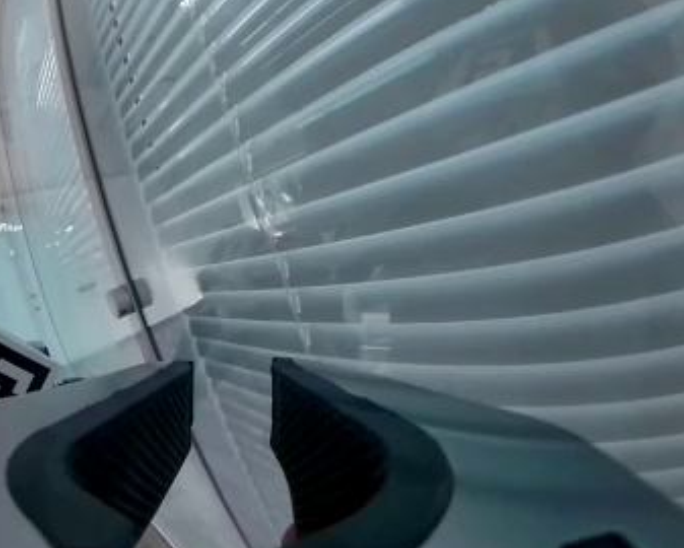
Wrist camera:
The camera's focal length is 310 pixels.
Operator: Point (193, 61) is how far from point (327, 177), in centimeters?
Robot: 12 centimeters
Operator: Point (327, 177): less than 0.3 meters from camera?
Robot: yep
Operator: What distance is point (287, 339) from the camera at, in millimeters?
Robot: 201 millimeters
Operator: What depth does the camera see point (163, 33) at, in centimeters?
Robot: 15 centimeters
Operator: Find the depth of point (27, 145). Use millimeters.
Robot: 410 millimeters
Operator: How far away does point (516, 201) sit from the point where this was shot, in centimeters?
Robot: 11 centimeters
